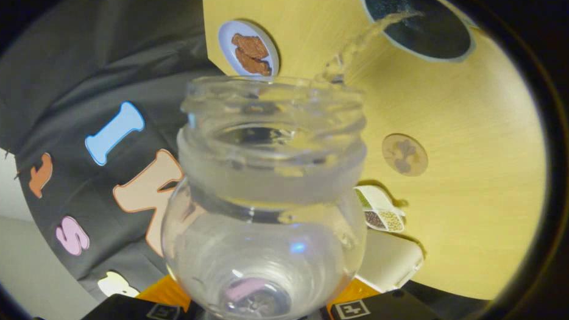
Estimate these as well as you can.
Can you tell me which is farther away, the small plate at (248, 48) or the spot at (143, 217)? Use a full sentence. Given the small plate at (248, 48) and the spot at (143, 217), the farther one from the lens is the spot at (143, 217).
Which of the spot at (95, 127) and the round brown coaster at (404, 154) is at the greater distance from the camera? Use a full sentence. As for the spot at (95, 127) and the round brown coaster at (404, 154), the farther away is the spot at (95, 127).
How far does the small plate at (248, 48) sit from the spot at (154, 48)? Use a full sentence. As the crow flies, the spot at (154, 48) to the small plate at (248, 48) is 641 mm.
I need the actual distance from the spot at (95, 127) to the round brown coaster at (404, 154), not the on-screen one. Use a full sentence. From the spot at (95, 127) to the round brown coaster at (404, 154) it is 1047 mm.
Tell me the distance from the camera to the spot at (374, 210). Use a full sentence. From the lens, the spot at (374, 210) is about 445 mm away.
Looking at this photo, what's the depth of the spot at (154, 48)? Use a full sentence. From the look of it, the spot at (154, 48) is 619 mm from the camera.
